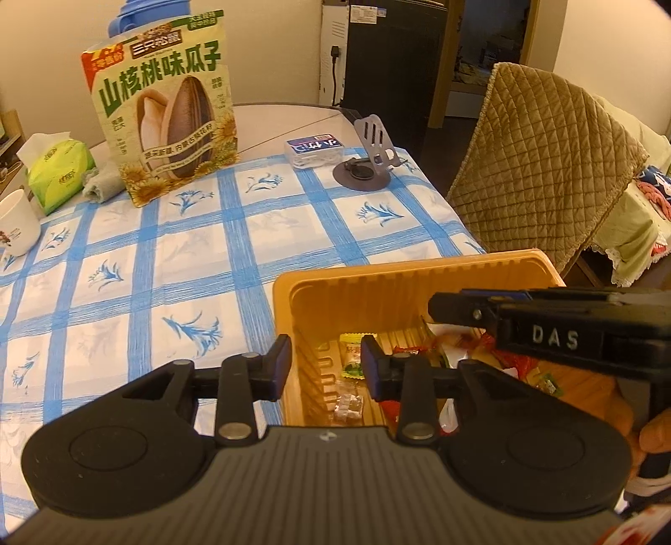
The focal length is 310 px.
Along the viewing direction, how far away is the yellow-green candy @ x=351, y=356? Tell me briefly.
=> The camera is 26.0 centimetres from the yellow-green candy @ x=351, y=356.
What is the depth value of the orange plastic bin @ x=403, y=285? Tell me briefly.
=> Somewhere near 25.6 centimetres.
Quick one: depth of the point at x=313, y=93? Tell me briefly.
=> 104.0 centimetres from the camera.
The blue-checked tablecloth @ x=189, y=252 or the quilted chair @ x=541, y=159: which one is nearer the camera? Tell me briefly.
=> The closer one is the blue-checked tablecloth.
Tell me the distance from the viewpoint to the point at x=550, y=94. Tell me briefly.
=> 48.5 centimetres.
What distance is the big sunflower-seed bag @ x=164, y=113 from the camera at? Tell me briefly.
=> It's roughly 34.1 centimetres from the lens.
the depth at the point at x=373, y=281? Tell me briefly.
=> That's 24.8 centimetres.
